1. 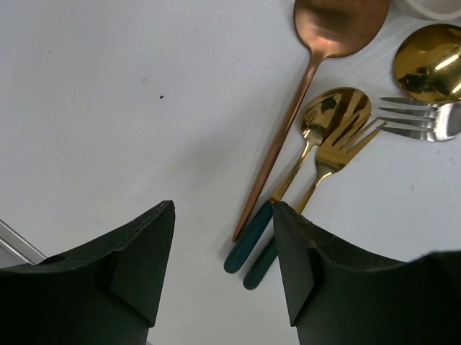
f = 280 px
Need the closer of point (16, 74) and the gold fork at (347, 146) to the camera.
the gold fork at (347, 146)
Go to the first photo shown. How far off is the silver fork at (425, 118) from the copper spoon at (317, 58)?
77 millimetres
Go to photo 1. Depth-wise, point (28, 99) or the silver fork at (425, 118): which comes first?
the silver fork at (425, 118)
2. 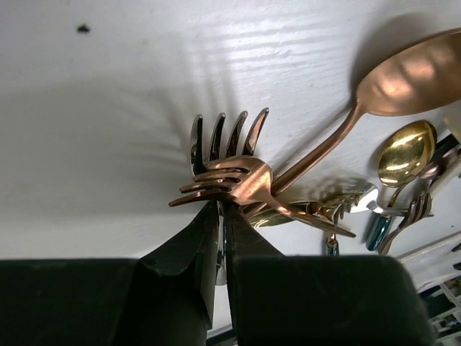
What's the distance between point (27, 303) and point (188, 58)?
72 millimetres
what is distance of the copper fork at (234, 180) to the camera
122 millimetres
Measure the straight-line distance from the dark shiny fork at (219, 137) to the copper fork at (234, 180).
23 millimetres
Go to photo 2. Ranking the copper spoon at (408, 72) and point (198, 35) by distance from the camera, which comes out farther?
the copper spoon at (408, 72)
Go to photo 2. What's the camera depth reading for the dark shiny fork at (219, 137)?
108 millimetres
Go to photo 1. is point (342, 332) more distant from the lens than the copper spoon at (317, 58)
nope
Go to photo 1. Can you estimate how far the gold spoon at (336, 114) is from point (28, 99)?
243 millimetres
